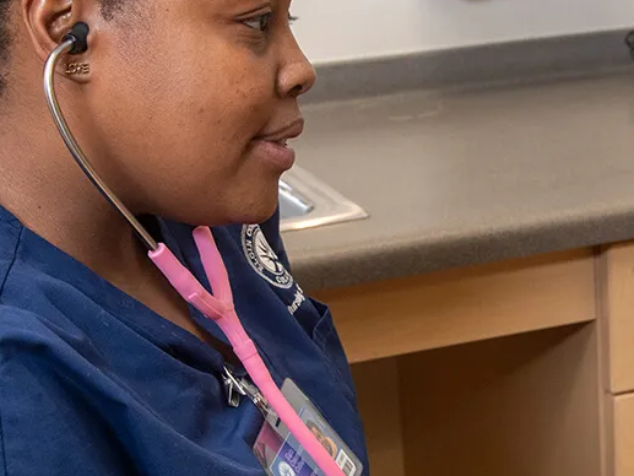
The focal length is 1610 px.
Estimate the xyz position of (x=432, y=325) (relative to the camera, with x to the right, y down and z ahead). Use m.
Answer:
(0.12, 0.09, 1.66)

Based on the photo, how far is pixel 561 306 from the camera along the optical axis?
5.51 ft

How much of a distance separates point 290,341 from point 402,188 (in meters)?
0.52

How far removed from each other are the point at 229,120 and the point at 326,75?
1.14 meters

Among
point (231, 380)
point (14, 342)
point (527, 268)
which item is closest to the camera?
point (14, 342)

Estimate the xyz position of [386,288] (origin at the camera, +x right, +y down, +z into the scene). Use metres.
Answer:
(0.07, 0.05, 1.62)

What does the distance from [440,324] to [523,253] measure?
0.13m

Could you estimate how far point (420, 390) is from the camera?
7.17 feet

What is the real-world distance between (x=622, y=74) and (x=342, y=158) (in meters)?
0.54

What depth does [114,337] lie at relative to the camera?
3.35 feet

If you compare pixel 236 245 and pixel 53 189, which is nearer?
pixel 53 189

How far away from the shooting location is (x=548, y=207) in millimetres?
1615

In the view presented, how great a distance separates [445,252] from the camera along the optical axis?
1.56m

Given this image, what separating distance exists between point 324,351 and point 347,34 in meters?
0.93

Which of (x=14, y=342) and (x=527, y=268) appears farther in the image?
(x=527, y=268)

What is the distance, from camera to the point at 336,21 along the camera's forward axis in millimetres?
2155

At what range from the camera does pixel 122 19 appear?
3.28 feet

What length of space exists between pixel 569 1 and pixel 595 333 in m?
0.70

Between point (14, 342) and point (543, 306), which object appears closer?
point (14, 342)

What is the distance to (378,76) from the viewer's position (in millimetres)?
2181

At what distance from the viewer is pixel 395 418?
224 cm

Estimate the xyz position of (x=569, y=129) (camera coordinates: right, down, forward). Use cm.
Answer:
(31, -13, 195)

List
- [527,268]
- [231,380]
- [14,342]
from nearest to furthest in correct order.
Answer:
[14,342]
[231,380]
[527,268]
